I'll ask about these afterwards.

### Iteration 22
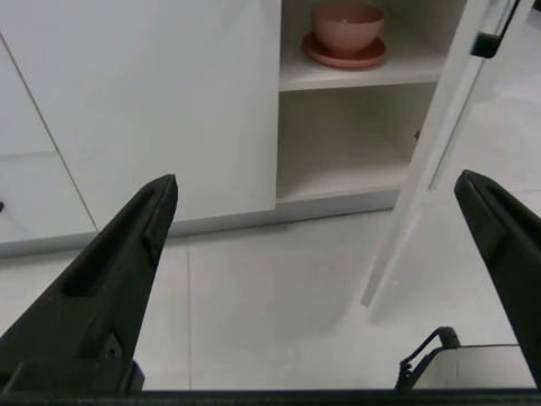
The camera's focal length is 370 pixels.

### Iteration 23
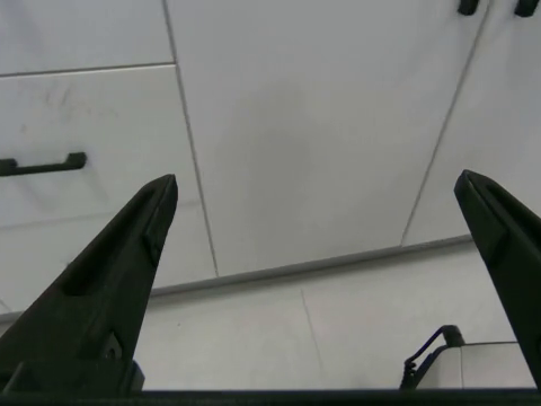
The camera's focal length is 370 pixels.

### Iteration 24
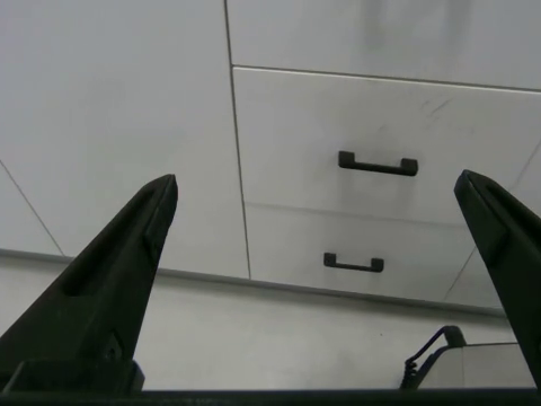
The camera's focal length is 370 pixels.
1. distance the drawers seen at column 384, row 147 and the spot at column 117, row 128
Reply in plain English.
About 34.7 cm, straight-line.
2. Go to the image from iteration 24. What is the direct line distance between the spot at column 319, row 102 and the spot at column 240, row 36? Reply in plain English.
11.1 cm
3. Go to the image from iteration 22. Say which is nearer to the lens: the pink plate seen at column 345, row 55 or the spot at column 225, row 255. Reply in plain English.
The pink plate seen at column 345, row 55, I think.
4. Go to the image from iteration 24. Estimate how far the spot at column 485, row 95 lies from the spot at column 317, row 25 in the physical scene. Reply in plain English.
19.9 cm or so.
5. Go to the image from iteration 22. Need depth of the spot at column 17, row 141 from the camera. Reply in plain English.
Roughly 62.7 cm.
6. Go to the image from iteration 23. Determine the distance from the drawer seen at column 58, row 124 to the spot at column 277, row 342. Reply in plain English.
Roughly 52.5 cm in a straight line.
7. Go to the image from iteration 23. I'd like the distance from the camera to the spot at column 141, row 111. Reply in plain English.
It's 45.7 cm away.
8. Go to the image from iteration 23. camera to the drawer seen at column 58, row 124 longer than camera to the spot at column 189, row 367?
No.
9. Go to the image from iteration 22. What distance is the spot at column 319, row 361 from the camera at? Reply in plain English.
That's 70.2 cm.
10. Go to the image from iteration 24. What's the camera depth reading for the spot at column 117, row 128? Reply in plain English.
I'd say 49.6 cm.
